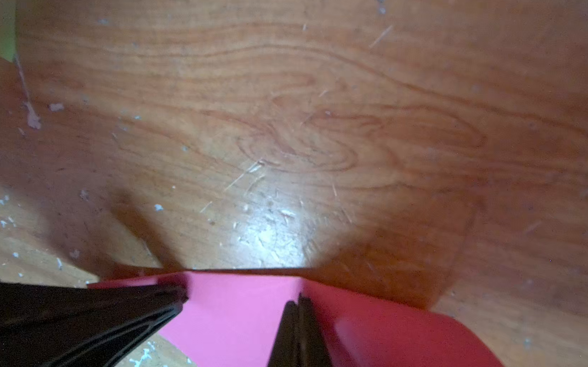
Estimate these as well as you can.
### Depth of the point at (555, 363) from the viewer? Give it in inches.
3.3 in

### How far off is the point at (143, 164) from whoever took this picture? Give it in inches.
4.6 in

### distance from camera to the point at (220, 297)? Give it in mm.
124 mm

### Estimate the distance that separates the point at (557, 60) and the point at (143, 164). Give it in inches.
6.0 in

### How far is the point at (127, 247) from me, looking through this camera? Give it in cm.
13.7 cm

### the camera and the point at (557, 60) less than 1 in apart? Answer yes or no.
No

